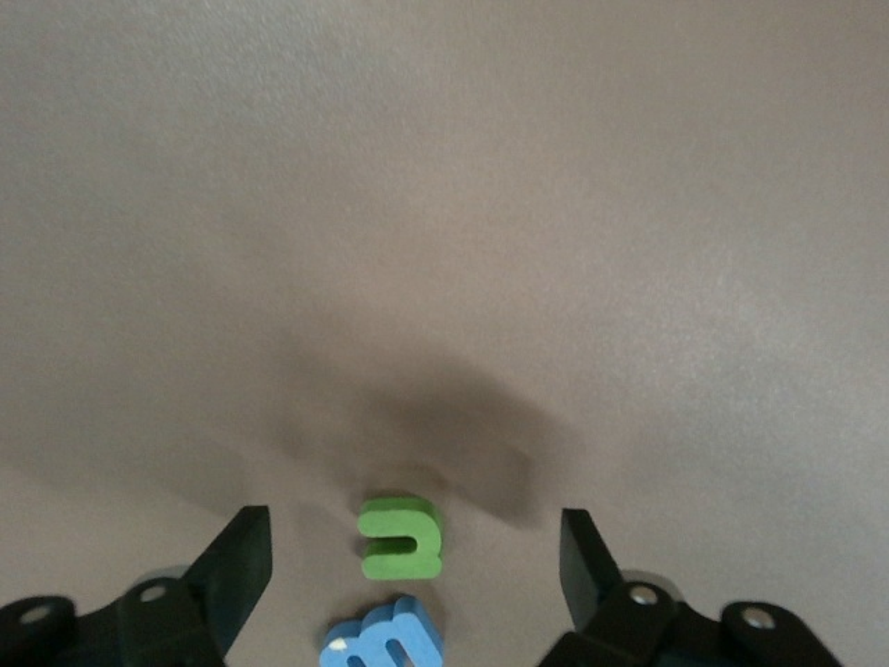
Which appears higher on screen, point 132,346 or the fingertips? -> point 132,346
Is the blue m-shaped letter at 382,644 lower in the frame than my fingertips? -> yes
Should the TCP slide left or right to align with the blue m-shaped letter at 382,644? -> left
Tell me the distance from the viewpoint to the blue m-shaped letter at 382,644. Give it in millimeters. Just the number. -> 166
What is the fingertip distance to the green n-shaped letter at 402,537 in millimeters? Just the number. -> 5
